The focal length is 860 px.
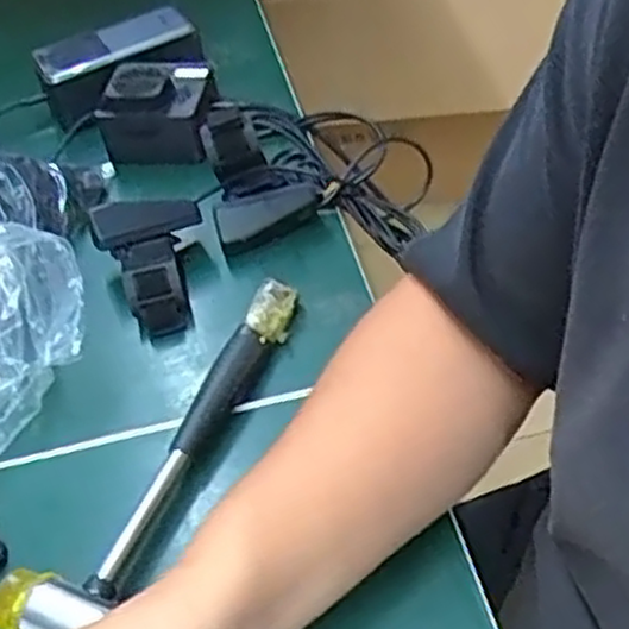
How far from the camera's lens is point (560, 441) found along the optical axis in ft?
1.104

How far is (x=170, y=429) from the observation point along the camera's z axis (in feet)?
1.611

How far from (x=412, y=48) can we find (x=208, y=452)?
39.44 inches

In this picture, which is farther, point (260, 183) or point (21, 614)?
point (260, 183)

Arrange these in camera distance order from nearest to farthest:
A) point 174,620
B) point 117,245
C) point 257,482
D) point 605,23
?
1. point 605,23
2. point 174,620
3. point 257,482
4. point 117,245

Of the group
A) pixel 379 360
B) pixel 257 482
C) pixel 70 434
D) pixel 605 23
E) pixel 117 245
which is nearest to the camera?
pixel 605 23

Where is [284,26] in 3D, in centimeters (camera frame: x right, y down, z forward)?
(-4.3, -41.1, 124.3)

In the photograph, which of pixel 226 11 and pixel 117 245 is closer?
pixel 117 245

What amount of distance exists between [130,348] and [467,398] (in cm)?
23.1

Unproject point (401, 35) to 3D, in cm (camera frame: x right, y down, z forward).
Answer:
(13.1, -42.1, 131.4)

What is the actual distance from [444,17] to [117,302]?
0.923 meters

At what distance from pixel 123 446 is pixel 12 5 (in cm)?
61.2

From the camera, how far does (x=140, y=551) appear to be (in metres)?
0.436

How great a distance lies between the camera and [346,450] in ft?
1.262

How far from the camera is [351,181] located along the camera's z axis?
1.962 ft

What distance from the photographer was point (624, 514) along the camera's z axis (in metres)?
0.292

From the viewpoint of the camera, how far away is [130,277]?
54.3cm

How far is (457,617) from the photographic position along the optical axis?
40.4 cm

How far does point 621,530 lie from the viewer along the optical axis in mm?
295

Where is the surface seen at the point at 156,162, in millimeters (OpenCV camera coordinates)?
(-122, -117, 668)

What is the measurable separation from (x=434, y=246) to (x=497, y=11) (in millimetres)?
1065

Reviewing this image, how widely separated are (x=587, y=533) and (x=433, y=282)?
144 millimetres

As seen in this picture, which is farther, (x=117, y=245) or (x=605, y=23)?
(x=117, y=245)
